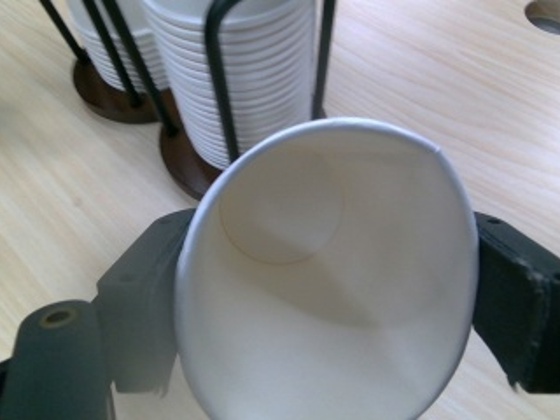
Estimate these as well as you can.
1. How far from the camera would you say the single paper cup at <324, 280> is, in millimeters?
Around 132 mm
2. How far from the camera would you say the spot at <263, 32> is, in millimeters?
Around 146 mm
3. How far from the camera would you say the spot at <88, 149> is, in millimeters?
Around 256 mm
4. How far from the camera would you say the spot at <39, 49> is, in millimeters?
Around 310 mm
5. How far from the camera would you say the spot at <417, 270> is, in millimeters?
Around 95 mm
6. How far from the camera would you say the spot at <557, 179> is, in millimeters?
Around 227 mm
